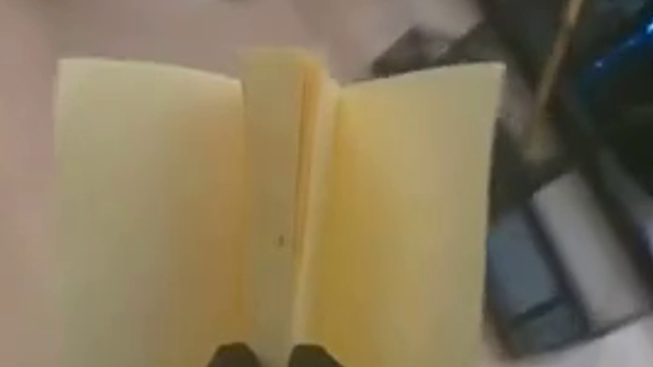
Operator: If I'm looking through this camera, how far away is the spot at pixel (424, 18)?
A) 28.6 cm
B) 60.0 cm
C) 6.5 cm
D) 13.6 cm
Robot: B
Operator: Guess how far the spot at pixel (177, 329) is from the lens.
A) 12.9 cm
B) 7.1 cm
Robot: A
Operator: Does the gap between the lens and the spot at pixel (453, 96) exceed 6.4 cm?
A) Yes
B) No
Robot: A
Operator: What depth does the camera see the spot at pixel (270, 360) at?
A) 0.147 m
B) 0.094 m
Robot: B
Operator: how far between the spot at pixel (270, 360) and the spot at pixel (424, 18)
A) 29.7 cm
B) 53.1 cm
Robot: B
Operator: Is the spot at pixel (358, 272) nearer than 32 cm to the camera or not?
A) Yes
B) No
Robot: A
